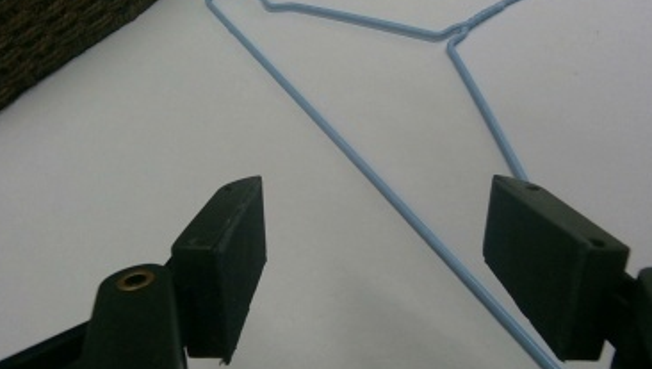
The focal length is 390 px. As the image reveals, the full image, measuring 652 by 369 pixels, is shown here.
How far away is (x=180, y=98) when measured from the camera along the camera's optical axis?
28.7 centimetres

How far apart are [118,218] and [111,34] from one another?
198mm

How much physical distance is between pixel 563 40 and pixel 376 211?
0.537 feet

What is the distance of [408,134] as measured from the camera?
22.7 centimetres

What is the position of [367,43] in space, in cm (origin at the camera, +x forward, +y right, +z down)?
(27.4, 3.0, -10.0)

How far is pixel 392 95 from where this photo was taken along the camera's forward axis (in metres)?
0.245

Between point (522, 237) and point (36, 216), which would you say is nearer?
point (522, 237)

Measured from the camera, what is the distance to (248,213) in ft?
0.279

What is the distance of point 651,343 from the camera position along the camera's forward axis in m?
0.056

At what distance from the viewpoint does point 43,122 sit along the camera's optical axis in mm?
308

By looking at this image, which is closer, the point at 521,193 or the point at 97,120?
the point at 521,193

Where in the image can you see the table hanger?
(355, 164)

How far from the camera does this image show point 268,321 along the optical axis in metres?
0.189

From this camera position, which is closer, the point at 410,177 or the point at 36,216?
the point at 410,177

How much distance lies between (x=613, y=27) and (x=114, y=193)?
1.092ft

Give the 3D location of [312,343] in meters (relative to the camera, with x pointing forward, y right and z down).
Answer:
(0.179, -0.006, 0.073)

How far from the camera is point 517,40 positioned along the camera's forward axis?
9.64 inches

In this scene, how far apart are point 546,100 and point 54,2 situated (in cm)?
36.8
